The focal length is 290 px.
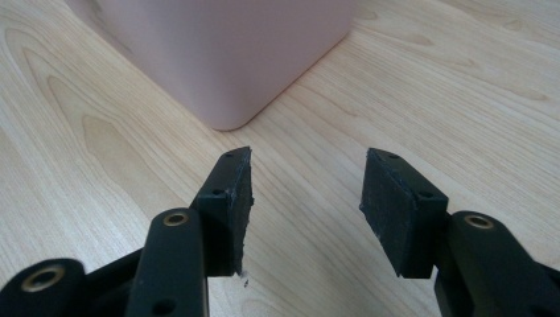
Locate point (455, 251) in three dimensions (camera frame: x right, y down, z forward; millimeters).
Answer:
(40, 21, 65)

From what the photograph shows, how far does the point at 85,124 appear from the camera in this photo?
20.5 cm

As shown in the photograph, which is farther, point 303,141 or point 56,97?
point 56,97

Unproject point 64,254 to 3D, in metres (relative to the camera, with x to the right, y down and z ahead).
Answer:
(-0.122, 0.055, 0.162)

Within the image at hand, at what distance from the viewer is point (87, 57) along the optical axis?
9.43 inches

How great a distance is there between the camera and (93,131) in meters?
0.202

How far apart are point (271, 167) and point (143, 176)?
0.269 ft

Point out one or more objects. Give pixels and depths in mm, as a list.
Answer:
- pink box (225, 53): 144 mm

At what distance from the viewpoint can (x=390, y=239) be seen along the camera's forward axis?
3.37 inches

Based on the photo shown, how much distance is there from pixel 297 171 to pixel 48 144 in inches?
6.89

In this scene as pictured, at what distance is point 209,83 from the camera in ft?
0.509

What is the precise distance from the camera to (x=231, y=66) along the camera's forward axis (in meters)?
0.153

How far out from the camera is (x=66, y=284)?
52mm

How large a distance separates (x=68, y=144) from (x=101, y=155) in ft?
0.093

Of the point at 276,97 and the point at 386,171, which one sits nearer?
the point at 386,171

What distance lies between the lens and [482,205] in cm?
16.2

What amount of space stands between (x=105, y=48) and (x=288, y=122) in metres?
0.177

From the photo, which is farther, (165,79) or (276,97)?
(276,97)
